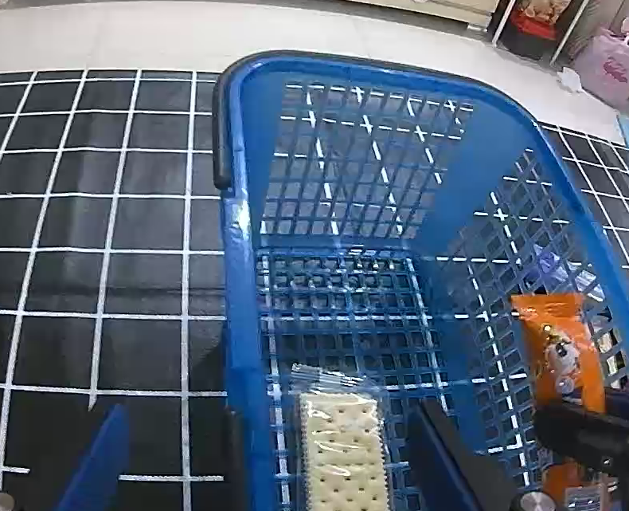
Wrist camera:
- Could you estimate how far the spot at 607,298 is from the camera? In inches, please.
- 7.4 inches
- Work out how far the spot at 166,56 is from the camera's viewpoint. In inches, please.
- 44.1 inches
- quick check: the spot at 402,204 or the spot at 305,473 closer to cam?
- the spot at 305,473
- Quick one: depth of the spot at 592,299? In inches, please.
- 7.8 inches
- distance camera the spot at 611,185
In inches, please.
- 18.4 inches
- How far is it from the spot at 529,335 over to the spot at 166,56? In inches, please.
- 46.5 inches
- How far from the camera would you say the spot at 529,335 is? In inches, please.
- 6.3 inches
